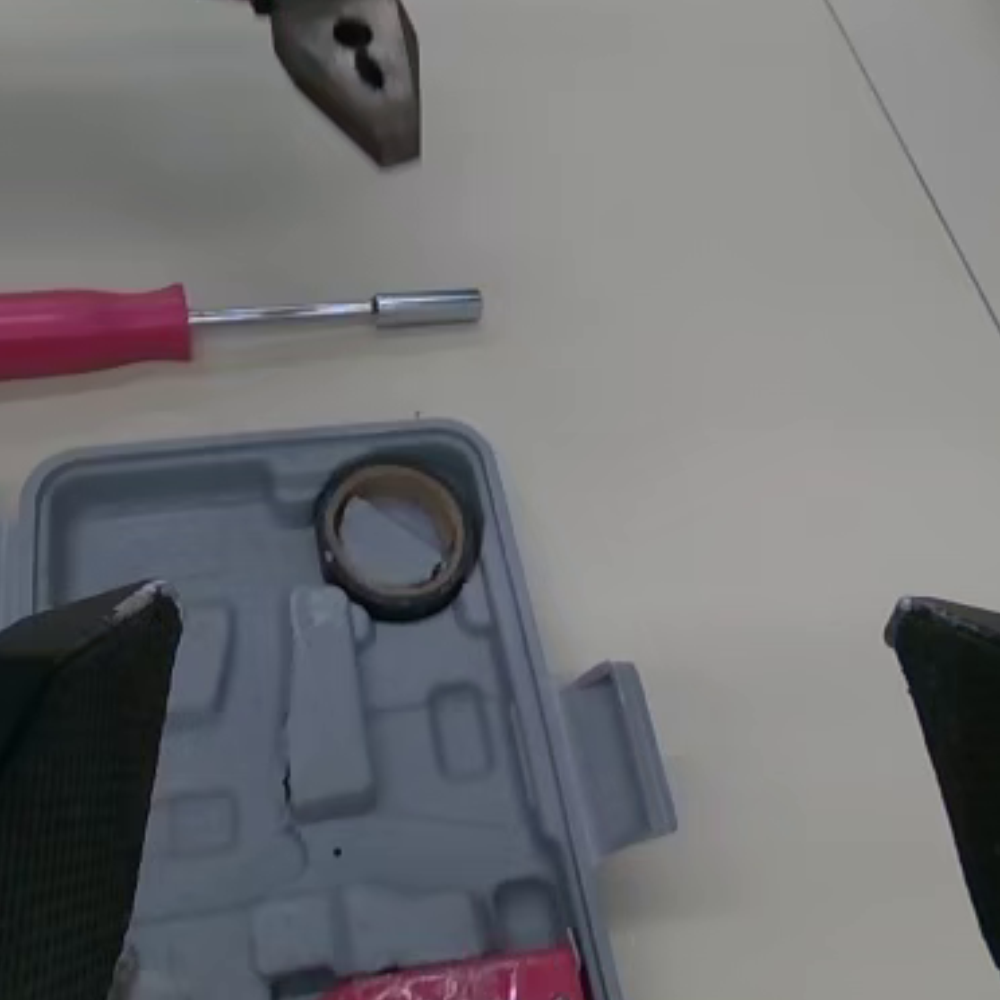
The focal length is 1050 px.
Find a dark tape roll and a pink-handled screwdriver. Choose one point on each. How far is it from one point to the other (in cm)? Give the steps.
Dark tape roll: pixel (388, 474), depth ≈ 27.8 cm
Pink-handled screwdriver: pixel (52, 331), depth ≈ 28.8 cm
Gap across the image ≈ 10.2 cm
Depth gap = 28.8 - 27.8 = 1.0 cm
Total distance = sqrt(gap across the image^2 + depth gap^2) = sqrt(10.2^2 + 1.0^2) = 10.2 cm
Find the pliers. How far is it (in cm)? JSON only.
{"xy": [345, 44], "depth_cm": 22.5}
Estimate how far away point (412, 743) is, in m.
0.246
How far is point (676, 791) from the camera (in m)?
0.257
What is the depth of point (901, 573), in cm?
29.6
